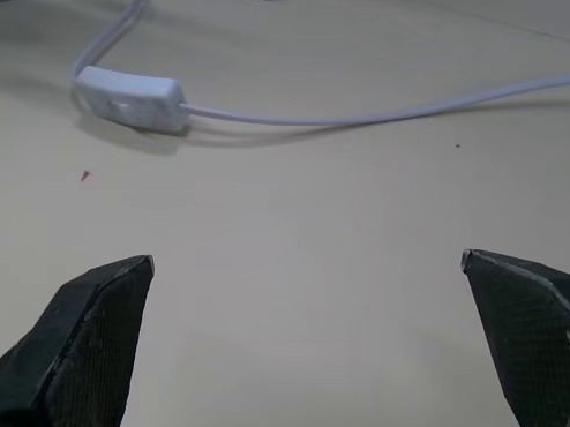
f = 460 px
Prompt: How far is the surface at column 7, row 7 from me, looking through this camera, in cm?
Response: ~31.5 centimeters.

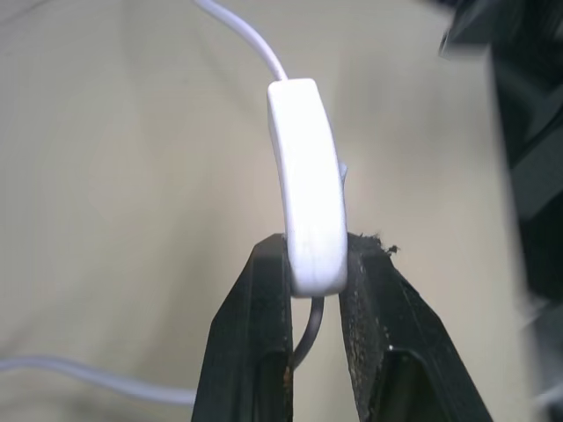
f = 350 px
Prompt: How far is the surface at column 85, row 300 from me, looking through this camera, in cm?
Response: ~15.3 centimeters.

